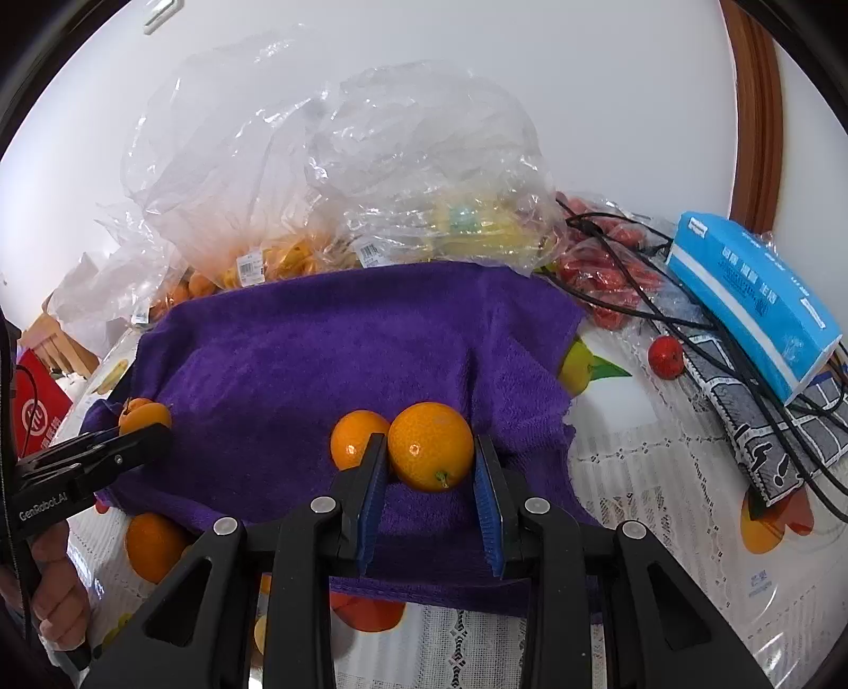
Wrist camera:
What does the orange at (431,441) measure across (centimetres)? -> 2.9 cm.
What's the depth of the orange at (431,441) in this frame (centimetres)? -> 10.6 cm.
